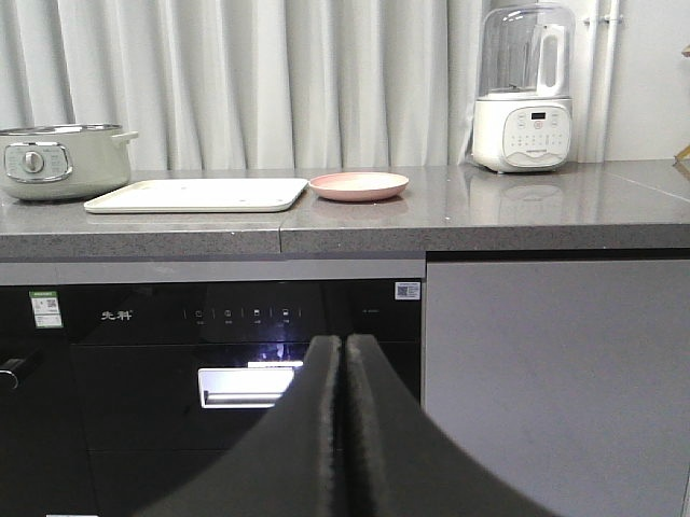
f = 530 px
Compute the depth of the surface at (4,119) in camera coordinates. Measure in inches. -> 57.1
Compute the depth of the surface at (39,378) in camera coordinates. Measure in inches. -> 36.6
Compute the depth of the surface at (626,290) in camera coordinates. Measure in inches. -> 33.3
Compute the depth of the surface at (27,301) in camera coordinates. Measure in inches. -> 35.0
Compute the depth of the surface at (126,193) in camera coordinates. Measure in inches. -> 42.5
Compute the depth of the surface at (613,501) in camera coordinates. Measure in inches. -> 38.2
